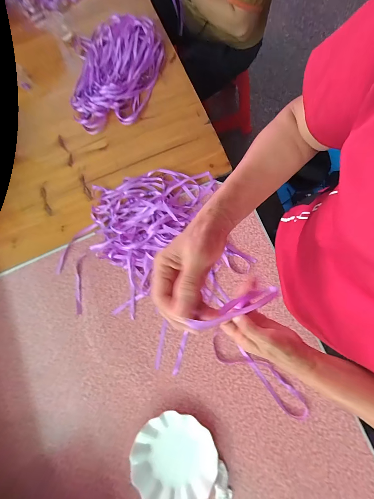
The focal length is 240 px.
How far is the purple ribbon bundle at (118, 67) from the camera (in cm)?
68.9
